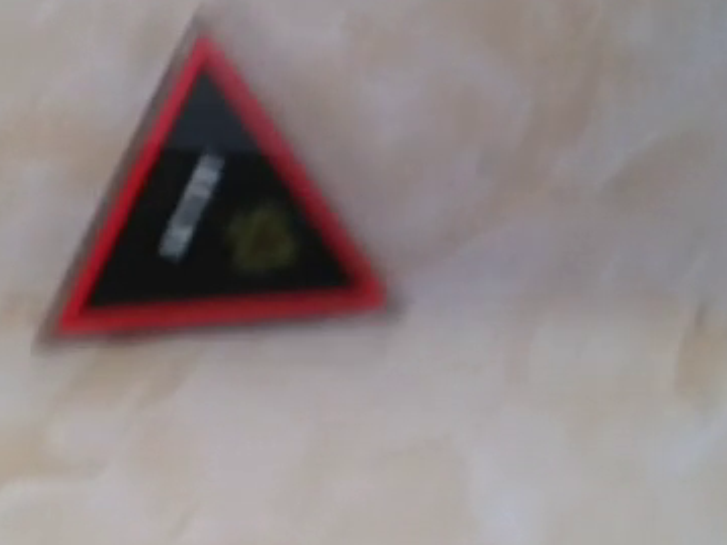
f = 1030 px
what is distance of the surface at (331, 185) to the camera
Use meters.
0.201 m
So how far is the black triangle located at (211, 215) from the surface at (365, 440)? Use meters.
0.052 m
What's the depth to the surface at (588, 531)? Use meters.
0.203 m
